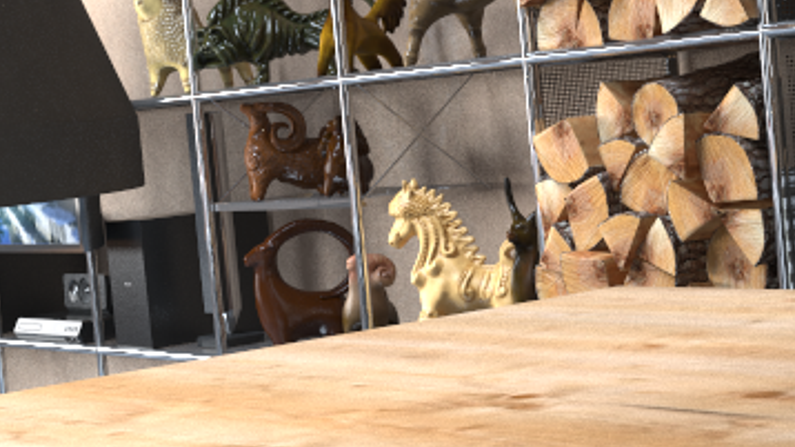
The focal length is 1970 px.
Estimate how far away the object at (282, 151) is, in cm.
424.7
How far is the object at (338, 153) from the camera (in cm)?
406.4
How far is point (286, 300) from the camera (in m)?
4.169
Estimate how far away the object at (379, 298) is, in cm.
404.7
